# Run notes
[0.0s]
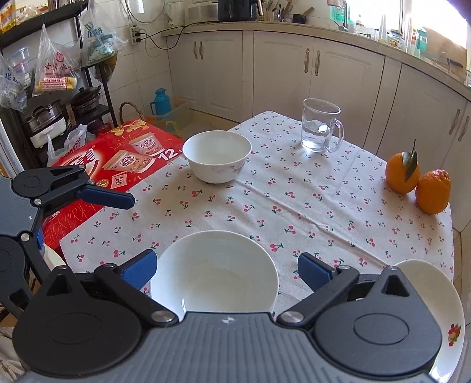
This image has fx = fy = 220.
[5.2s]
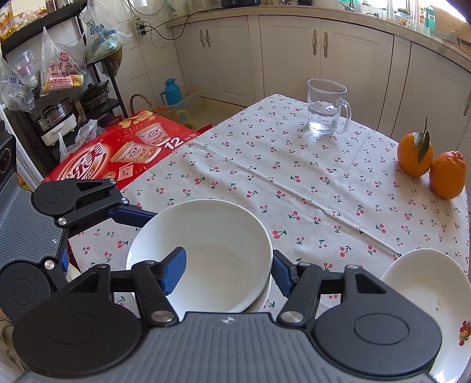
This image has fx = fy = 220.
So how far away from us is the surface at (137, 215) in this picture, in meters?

~0.172 m

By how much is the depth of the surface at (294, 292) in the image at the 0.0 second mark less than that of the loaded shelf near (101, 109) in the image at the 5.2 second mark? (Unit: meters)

0.883 m

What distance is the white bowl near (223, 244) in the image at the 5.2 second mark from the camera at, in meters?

~0.171 m

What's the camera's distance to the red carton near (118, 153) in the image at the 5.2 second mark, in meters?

~0.488 m

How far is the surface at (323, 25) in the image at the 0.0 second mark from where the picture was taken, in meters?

~1.014 m

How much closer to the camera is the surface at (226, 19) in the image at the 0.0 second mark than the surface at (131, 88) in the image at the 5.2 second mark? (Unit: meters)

0.395 m

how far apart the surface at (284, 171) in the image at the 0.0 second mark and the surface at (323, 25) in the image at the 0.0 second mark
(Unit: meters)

~1.423 m

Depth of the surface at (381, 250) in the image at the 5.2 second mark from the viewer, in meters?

~0.227 m

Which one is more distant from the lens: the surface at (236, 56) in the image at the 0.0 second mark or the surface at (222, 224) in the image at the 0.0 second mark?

the surface at (236, 56) in the image at the 0.0 second mark

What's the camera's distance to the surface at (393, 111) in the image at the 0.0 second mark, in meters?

~0.766 m

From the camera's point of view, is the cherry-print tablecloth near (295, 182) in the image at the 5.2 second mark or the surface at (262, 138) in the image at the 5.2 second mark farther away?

the surface at (262, 138) in the image at the 5.2 second mark

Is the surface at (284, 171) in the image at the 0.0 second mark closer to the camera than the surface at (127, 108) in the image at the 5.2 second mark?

yes

